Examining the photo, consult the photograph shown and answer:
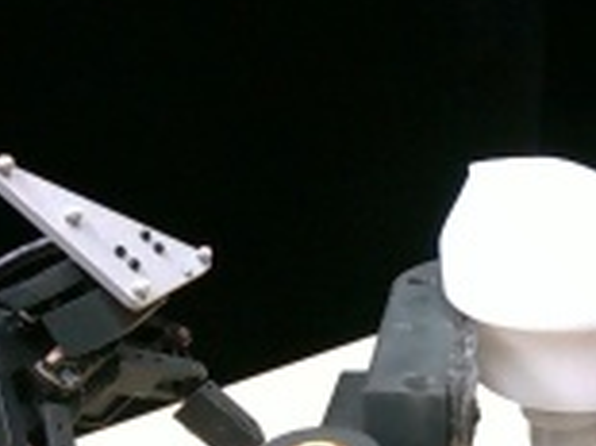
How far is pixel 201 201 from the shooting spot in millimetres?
1339

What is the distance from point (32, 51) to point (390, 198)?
0.60m

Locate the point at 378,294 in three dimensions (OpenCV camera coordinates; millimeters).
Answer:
(150, 130, 1532)

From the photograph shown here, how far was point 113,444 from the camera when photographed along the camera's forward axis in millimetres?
592

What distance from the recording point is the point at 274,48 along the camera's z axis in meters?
1.31

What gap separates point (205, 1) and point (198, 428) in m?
0.95

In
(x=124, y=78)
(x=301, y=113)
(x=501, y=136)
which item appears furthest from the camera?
(x=501, y=136)

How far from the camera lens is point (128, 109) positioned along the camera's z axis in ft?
4.12

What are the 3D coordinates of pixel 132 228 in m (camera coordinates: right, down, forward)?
(-0.058, 0.003, 0.328)

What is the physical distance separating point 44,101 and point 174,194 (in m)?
0.21

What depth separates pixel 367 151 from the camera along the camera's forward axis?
143.3 centimetres

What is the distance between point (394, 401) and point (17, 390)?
11.09 inches

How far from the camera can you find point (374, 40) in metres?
1.38

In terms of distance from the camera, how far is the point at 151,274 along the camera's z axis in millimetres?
323

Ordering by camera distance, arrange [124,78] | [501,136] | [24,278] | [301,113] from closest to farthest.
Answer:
[24,278] < [124,78] < [301,113] < [501,136]

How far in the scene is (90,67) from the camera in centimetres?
122.1

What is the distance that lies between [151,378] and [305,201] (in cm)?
103.5

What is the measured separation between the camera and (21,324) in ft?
1.09

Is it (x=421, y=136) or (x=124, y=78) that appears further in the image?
(x=421, y=136)

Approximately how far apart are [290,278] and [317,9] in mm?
438

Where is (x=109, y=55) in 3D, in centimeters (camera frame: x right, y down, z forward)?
(-24.2, -22.3, 122.6)

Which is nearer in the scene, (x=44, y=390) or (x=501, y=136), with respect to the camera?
(x=44, y=390)

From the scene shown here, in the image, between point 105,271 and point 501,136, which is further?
point 501,136
